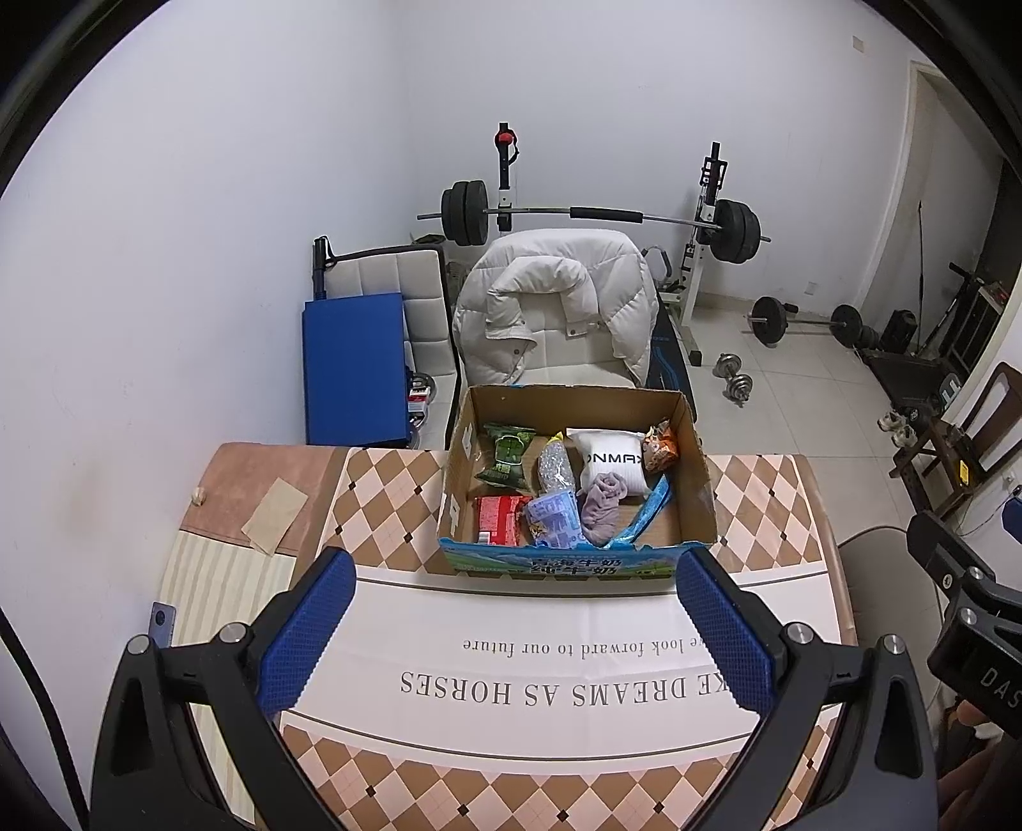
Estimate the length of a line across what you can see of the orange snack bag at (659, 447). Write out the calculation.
Real size ≈ 6.9 cm
Edge pixels: (654, 426), (665, 470)
Size in pixels = sqrt((665 - 654)^2 + (470 - 426)^2) = 45 px
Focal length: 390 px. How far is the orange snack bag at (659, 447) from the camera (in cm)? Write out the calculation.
Distance = focal length * real size / size in pixels = 390 * 6.9 / 45 = 59.8 cm
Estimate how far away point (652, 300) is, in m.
1.060
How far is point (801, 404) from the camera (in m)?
1.643
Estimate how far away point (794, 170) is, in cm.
137.8
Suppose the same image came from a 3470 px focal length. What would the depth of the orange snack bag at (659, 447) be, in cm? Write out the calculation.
Distance = focal length * real size / size in pixels = 3470 * 6.9 / 45 = 532.1 cm
